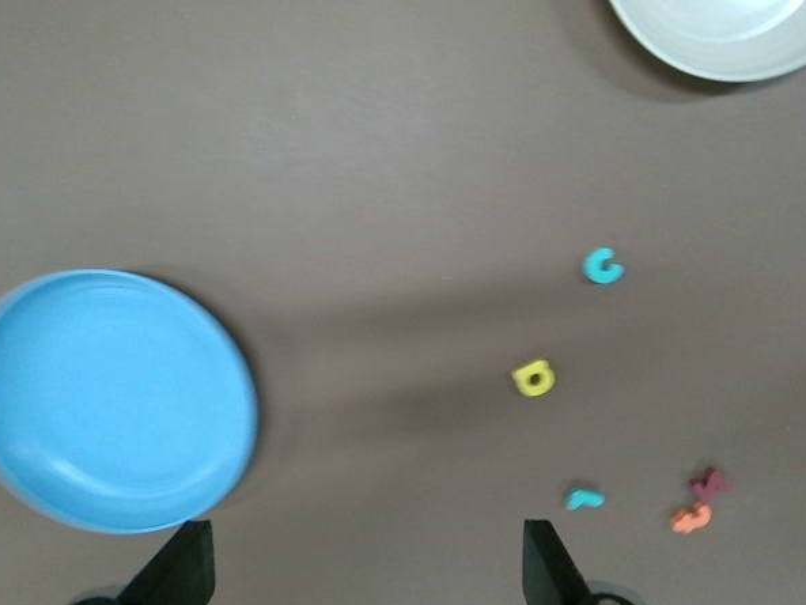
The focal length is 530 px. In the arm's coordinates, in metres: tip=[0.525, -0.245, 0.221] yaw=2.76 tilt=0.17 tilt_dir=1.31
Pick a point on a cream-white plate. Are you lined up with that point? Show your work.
Cream-white plate: pixel (725, 33)
Where the gripper would land: (381, 336)
Offset right in the picture ~ 0.230 m
Offset up in the picture ~ 0.200 m
Picture right, in the arm's axes = (cos(yaw), sin(yaw)) = (cos(2.76), sin(2.76)) = (-0.928, 0.372)
Picture up, in the arm's axes = (-sin(yaw), cos(yaw)) = (-0.372, -0.928)
Move = offset right * picture right + offset up * picture up = 0.230 * (-0.928, 0.372) + 0.200 * (-0.372, -0.928) = (-0.288, -0.100) m
Goal = tip + move = (0.525, -0.245) + (-0.288, -0.100) = (0.237, -0.345) m
Distance to move = sqrt((-0.288)**2 + (-0.100)**2) = 0.305 m
Lined up (within 0.02 m)? 0.305 >= 0.02, so no
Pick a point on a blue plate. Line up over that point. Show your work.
Blue plate: pixel (106, 400)
Where the gripper would land: (381, 336)
Offset right in the picture ~ -0.205 m
Offset up in the picture ~ -0.043 m
Picture right, in the arm's axes = (cos(yaw), sin(yaw)) = (cos(2.76), sin(2.76)) = (-0.928, 0.372)
Picture up, in the arm's axes = (-sin(yaw), cos(yaw)) = (-0.372, -0.928)
Move = offset right * picture right + offset up * picture up = -0.205 * (-0.928, 0.372) + (-0.043) * (-0.372, -0.928) = (0.206, -0.036) m
Goal = tip + move = (0.525, -0.245) + (0.206, -0.036) = (0.731, -0.281) m
Distance to move = sqrt(0.206**2 + (-0.036)**2) = 0.209 m
Already lined up (within 0.02 m)? 0.209 >= 0.02, so no
